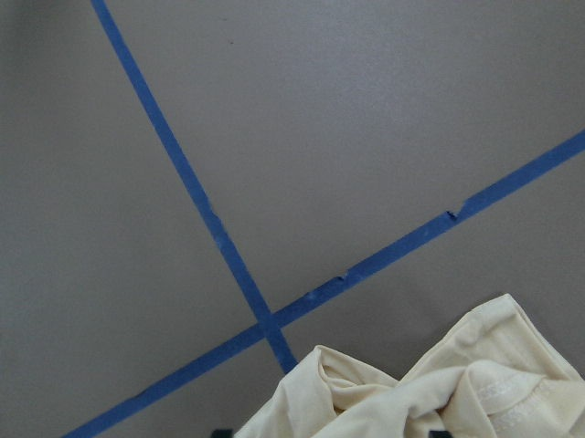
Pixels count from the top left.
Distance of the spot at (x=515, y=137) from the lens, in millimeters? About 249 millimeters.
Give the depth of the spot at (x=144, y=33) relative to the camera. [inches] About 12.7 inches.
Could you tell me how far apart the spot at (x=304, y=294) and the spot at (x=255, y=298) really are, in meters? About 0.031 meters.
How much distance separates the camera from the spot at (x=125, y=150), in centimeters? About 30.4 centimeters.
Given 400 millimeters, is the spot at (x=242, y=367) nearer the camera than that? Yes.
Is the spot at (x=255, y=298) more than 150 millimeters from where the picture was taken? Yes.
